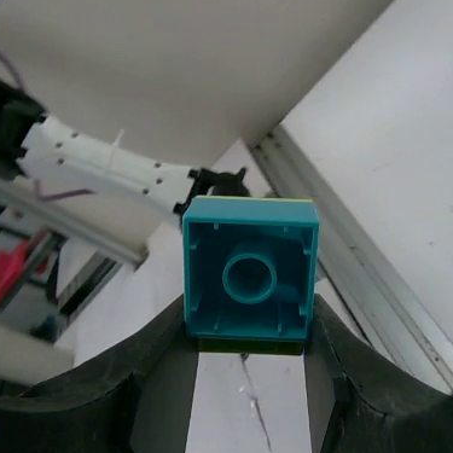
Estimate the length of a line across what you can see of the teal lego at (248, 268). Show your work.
Physical size ≈ 3.9 cm
Edges: (245, 350), (251, 198)
Size in pixels = √((251 - 245)² + (350 - 198)²) = 152 px
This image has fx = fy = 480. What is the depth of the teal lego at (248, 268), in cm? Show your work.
Distance = focal length · physical size / size in pixels = 480 · 3.9 / 152 = 12.3 cm
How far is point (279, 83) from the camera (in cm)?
81.8
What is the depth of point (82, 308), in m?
1.005
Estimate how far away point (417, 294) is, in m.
0.460
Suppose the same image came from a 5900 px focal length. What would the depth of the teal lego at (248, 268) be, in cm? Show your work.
Distance = focal length · physical size / size in pixels = 5900 · 3.9 / 152 = 151.4 cm
